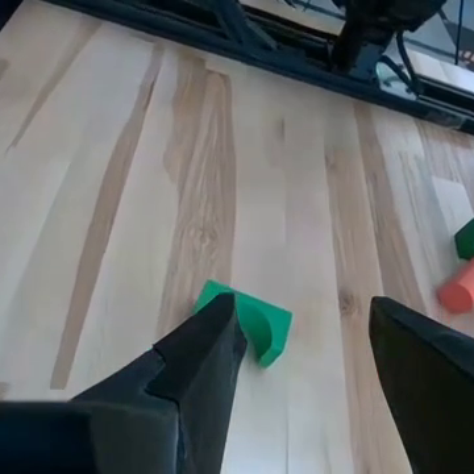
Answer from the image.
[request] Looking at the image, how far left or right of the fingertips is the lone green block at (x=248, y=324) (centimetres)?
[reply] left by 2.4
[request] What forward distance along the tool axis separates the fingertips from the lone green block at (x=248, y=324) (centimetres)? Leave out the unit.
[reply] 15.0
